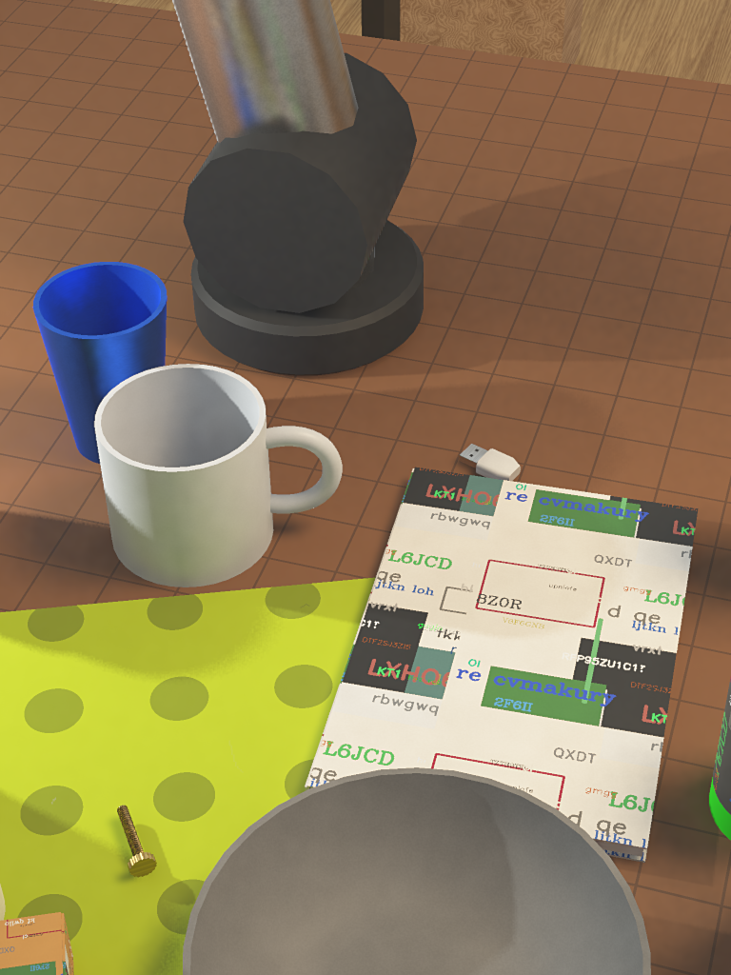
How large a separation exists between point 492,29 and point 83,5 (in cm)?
136.4

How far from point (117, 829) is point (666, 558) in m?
0.303

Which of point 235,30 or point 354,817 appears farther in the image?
point 235,30

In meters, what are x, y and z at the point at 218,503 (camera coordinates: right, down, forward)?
(-0.071, 0.008, 0.843)

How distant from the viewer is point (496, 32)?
2.624 meters

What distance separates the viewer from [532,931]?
0.709 meters

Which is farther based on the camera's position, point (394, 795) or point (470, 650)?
point (470, 650)

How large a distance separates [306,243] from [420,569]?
20.1 centimetres

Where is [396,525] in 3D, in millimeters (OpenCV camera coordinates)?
(16, 19, 891)

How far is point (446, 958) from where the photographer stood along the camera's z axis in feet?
2.314

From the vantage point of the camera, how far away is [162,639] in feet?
2.778

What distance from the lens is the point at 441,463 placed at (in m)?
0.942

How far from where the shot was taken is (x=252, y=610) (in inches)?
33.87

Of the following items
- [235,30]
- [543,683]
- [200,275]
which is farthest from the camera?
[200,275]

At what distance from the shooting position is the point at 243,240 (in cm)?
95.8

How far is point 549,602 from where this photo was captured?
2.781 ft

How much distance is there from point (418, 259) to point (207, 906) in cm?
46.5
